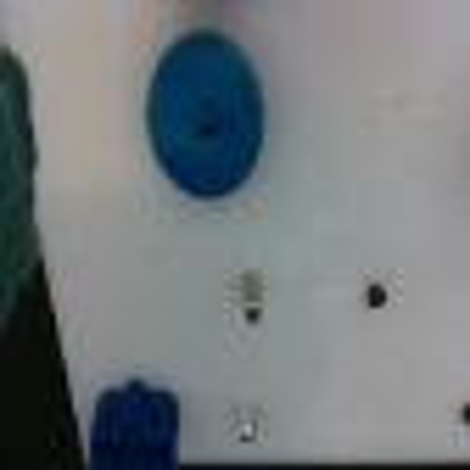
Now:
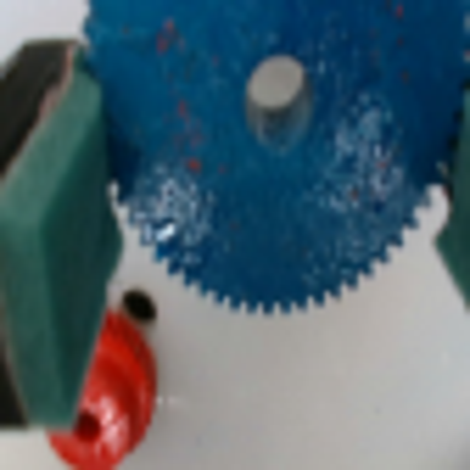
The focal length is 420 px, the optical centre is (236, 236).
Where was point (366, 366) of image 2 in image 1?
out of view
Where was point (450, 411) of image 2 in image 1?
out of view
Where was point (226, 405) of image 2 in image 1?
out of view
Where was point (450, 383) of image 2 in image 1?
out of view
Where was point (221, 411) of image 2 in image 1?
out of view
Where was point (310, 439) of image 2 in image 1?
out of view
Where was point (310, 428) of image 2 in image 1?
out of view
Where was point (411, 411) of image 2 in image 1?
out of view
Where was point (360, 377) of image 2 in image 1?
out of view
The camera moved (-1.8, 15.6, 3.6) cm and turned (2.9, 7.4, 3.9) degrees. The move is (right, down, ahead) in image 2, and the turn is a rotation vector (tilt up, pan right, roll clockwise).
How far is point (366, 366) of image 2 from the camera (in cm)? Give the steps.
Match in image 1: out of view, so can't triangulate
Depth by eye ≈ 36.0 cm
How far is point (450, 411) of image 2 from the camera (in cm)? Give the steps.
Match in image 1: out of view, so can't triangulate
Depth by eye ≈ 38.0 cm
